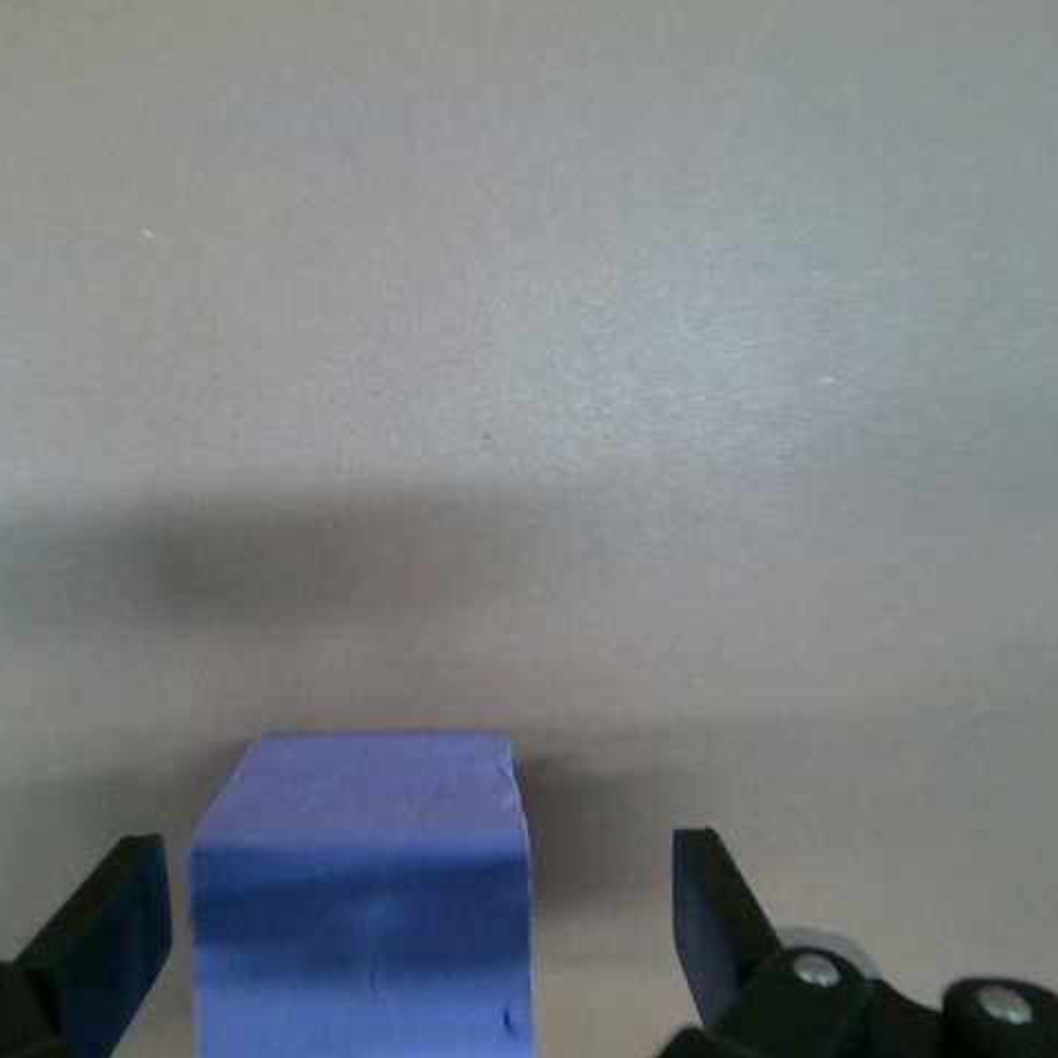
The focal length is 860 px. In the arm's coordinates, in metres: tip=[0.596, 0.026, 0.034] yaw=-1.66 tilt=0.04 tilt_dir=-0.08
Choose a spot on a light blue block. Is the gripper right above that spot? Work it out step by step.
Light blue block: pixel (358, 881)
Where the gripper would land: (423, 843)
Gap right in the picture ≈ -0.009 m
Gap up in the picture ≈ 0.002 m
Picture right, in the arm's axes = (cos(yaw), sin(yaw)) = (cos(-1.66), sin(-1.66)) = (-0.089, -0.996)
Picture up, in the arm's axes = (-sin(yaw), cos(yaw)) = (0.996, -0.089)
Move = gap right × picture right + gap up × picture up = -0.009 × (-0.089, -0.996) + 0.002 × (0.996, -0.089) = (0.003, 0.009) m
Target = tip + move = (0.596, 0.026) + (0.003, 0.009) = (0.599, 0.035) m
Distance to move = √(0.003² + 0.009²) = 0.009 m
Lined up (within 0.02 m)? 0.009 < 0.02, so yes
